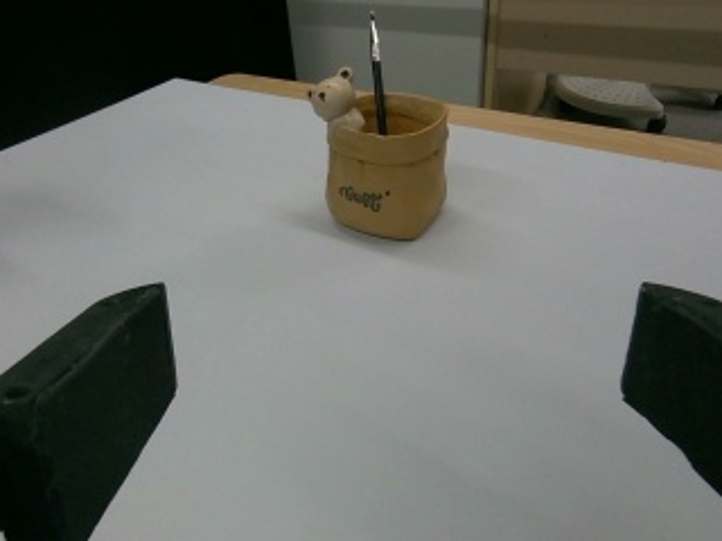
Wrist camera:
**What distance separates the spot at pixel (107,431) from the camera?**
About 2.7 in.

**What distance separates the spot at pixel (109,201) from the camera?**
About 16.4 in.

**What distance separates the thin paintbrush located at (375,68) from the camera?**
About 13.2 in.

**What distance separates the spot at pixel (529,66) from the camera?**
About 57.1 in.

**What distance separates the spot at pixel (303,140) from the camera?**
About 18.8 in.

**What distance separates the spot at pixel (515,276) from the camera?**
About 11.7 in.

